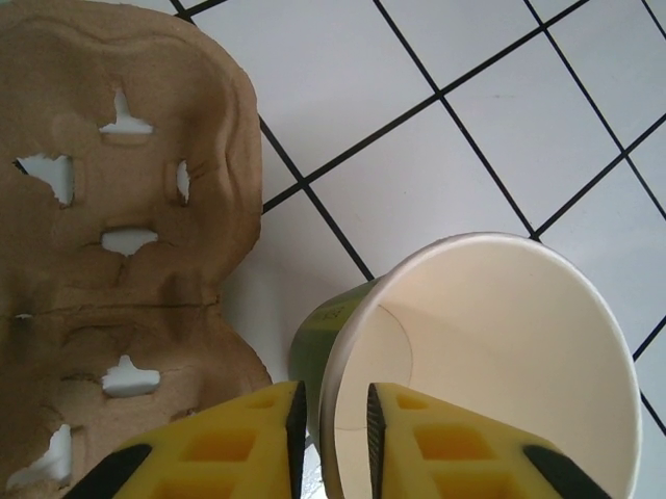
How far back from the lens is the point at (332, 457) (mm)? About 80 mm
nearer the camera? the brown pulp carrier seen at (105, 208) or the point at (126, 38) The point at (126, 38)
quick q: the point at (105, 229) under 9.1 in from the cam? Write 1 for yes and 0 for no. 1
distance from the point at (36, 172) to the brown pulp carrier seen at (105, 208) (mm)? About 30 mm
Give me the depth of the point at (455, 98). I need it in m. About 0.238 m
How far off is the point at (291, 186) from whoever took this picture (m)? About 0.203 m
